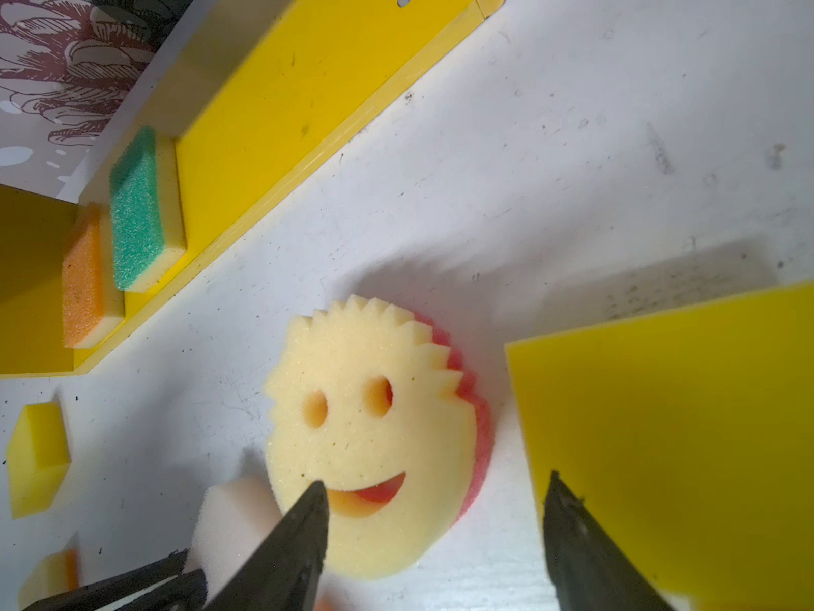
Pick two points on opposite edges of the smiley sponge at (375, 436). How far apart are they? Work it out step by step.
Real size ≈ 10.5 cm
Edge pixels: (288, 330), (450, 527)
Apparent size = sqrt((450 - 288)^2 + (527 - 330)^2) = 255 px
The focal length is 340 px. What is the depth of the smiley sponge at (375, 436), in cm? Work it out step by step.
Distance from the camera = focal length * real size / apparent size = 340 * 10.5 / 255 = 14.0 cm
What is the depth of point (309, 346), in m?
0.155
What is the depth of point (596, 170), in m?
0.140
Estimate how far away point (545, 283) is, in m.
0.144
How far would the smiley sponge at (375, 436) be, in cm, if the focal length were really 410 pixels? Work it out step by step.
Distance from the camera = focal length * real size / apparent size = 410 * 10.5 / 255 = 16.9 cm
